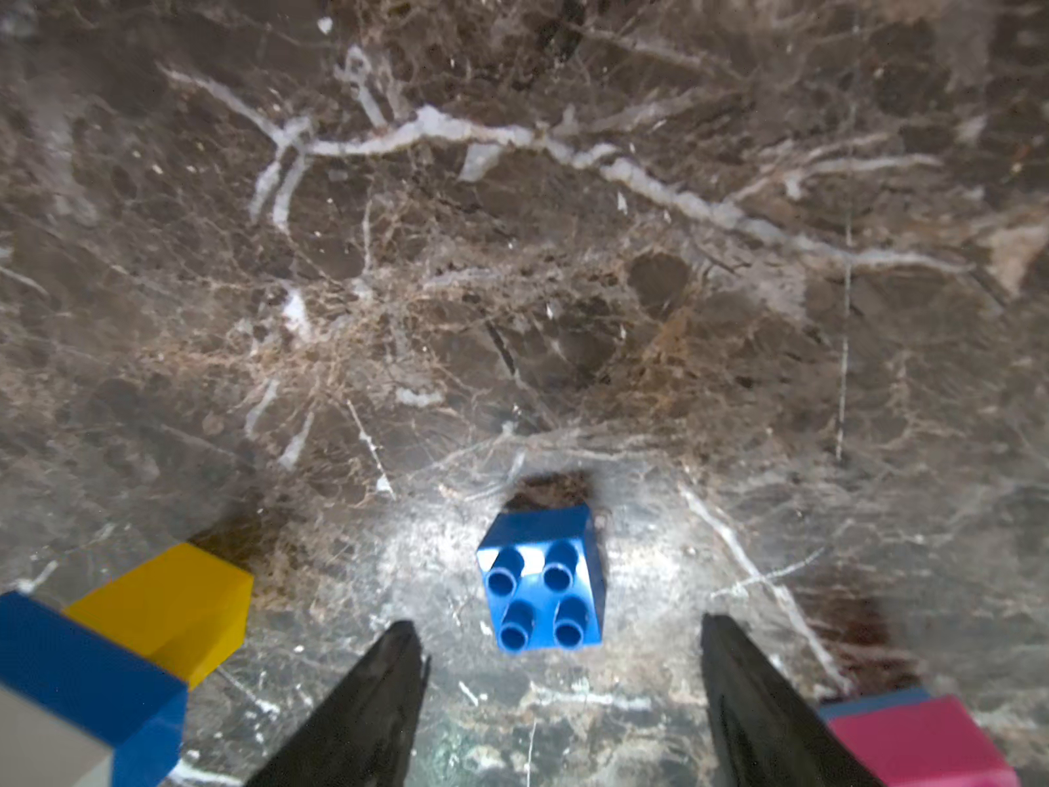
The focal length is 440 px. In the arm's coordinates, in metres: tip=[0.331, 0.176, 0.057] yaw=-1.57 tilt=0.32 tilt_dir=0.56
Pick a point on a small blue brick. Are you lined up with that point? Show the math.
Small blue brick: pixel (543, 579)
Where the gripper would land: (581, 568)
Error right in the image: about -0.010 m
Error up in the image: about -0.002 m
Image right, in the arm's axes = (cos(yaw), sin(yaw)) = (cos(-1.57), sin(-1.57)) = (0.001, -1.000)
Image up, in the arm's axes = (-sin(yaw), cos(yaw)) = (1.000, 0.001)
Move = error right * image right + error up * image up = -0.010 * (0.001, -1.000) + (-0.002) * (1.000, 0.001) = (-0.002, 0.010) m
Goal = tip + move = (0.331, 0.176) + (-0.002, 0.010) = (0.329, 0.186) m
Distance to move = sqrt((-0.002)^2 + 0.010^2) = 0.010 m
Lined up (within 0.02 m)? 0.010 < 0.02, so yes
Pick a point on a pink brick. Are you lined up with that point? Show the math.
Pink brick: pixel (914, 739)
Where the gripper would land: (581, 568)
Error right in the image: about 0.083 m
Error up in the image: about -0.030 m
Image right, in the arm's axes = (cos(yaw), sin(yaw)) = (cos(-1.57), sin(-1.57)) = (0.001, -1.000)
Image up, in the arm's axes = (-sin(yaw), cos(yaw)) = (1.000, 0.001)
Move = error right * image right + error up * image up = 0.083 * (0.001, -1.000) + (-0.030) * (1.000, 0.001) = (-0.030, -0.083) m
Goal = tip + move = (0.331, 0.176) + (-0.030, -0.083) = (0.301, 0.093) m
Distance to move = sqrt((-0.030)^2 + (-0.083)^2) = 0.088 m
Lined up (within 0.02 m)? 0.088 >= 0.02, so no
